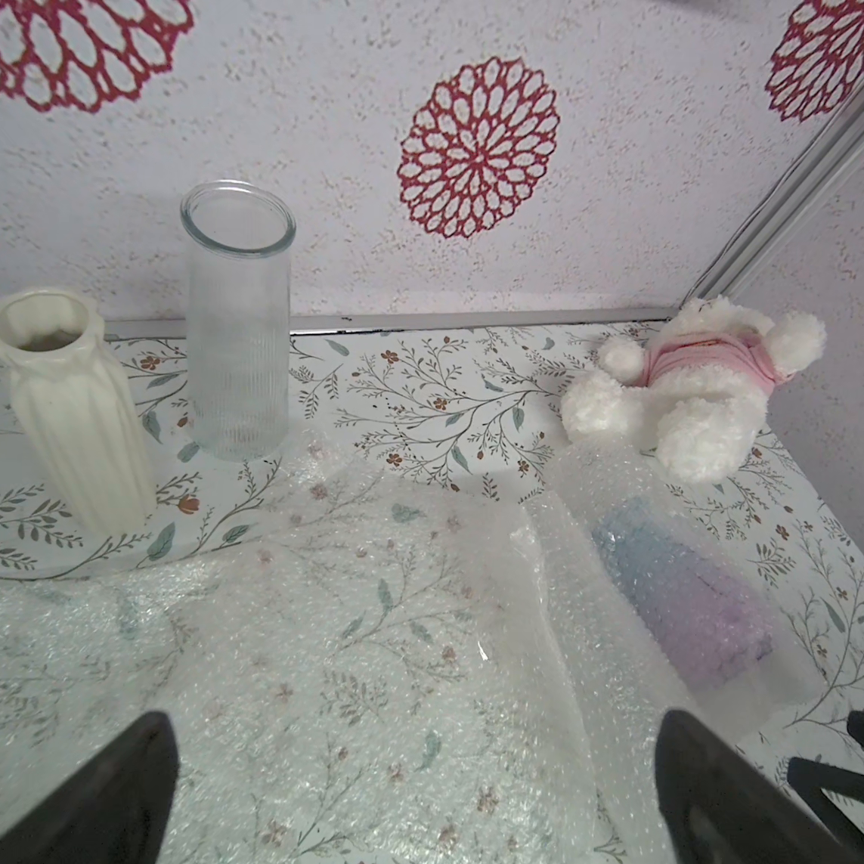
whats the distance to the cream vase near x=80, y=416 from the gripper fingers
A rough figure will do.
Approximately 26 centimetres
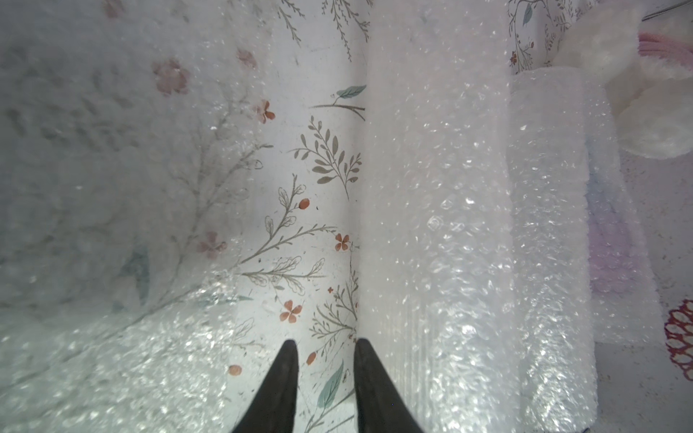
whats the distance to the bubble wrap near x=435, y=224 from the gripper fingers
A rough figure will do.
Approximately 7 centimetres
